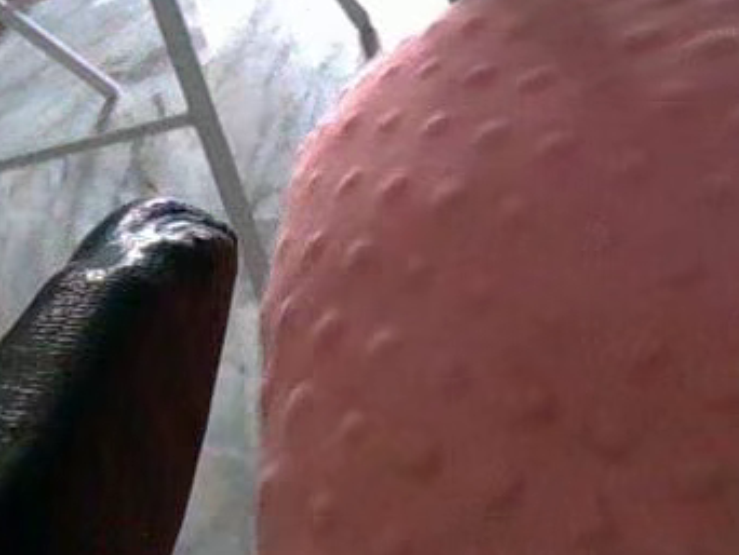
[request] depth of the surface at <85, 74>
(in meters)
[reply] 1.127 m.
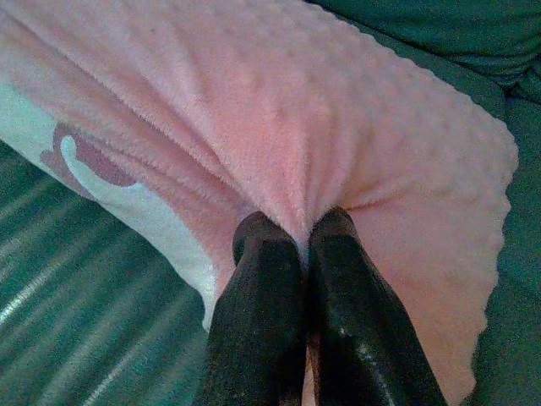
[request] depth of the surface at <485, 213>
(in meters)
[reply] 0.158 m.
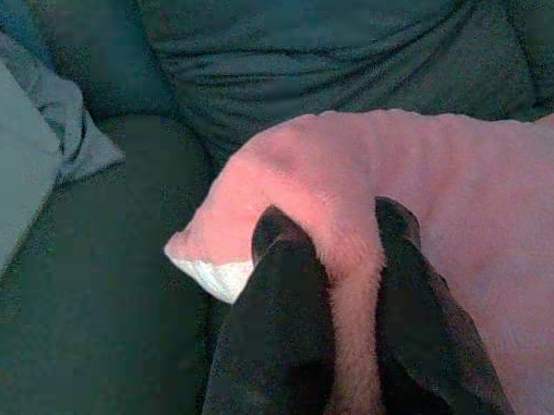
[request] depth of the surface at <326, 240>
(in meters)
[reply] 0.073 m.
